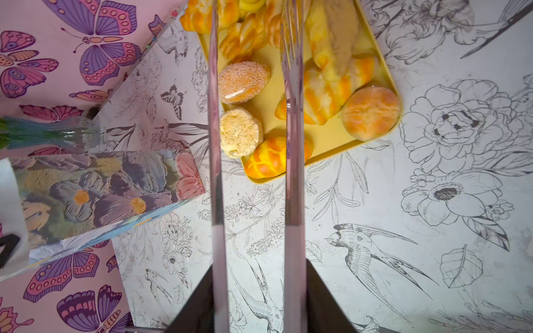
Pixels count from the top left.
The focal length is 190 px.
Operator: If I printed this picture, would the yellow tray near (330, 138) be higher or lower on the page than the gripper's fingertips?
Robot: The yellow tray near (330, 138) is higher in the picture.
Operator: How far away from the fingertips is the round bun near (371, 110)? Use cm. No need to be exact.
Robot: 23 centimeters from the fingertips.
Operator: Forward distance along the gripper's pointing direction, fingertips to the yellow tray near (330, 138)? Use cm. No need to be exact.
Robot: The yellow tray near (330, 138) is 22 centimeters ahead.
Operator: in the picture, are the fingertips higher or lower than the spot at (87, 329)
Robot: In the picture, the fingertips appear higher than the spot at (87, 329).
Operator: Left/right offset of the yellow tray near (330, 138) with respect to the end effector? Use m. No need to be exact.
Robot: About 0.11 meters right, I think.
